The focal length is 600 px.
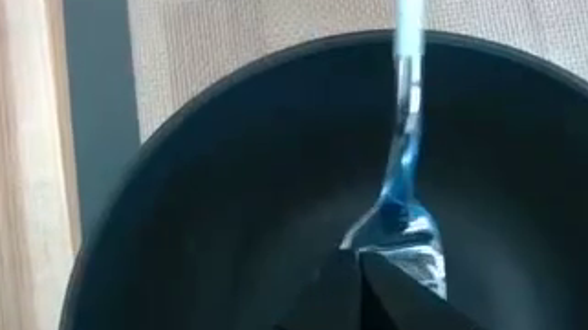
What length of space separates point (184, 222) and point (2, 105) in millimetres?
104

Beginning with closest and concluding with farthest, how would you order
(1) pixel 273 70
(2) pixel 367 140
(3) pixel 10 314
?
(1) pixel 273 70 → (2) pixel 367 140 → (3) pixel 10 314

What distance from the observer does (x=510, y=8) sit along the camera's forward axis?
0.681 feet

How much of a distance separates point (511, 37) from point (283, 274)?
0.114 metres

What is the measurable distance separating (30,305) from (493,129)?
16.6cm

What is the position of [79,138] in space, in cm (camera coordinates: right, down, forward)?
(-7.7, -1.0, 21.6)

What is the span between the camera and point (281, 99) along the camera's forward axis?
148 mm

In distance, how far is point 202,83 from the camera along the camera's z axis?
214 mm

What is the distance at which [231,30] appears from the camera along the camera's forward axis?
8.51 inches

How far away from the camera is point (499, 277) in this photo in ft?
0.541

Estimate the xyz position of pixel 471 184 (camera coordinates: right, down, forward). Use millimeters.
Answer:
(49, 5, 162)

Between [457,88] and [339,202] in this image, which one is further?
[339,202]

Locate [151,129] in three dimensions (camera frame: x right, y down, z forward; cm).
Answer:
(-5.1, -1.3, 21.4)

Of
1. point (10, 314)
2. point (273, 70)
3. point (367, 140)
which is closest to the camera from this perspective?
point (273, 70)

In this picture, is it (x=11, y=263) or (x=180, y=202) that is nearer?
(x=180, y=202)

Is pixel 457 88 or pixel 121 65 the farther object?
pixel 121 65

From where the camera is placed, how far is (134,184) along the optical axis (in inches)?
5.67

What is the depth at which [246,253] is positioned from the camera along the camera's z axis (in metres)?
0.179

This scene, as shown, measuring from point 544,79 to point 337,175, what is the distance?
63 mm

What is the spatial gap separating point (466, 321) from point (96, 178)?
0.547ft

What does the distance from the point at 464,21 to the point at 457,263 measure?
89 mm

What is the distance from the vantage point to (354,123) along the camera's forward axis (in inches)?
6.28

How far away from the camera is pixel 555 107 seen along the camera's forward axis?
5.41 inches
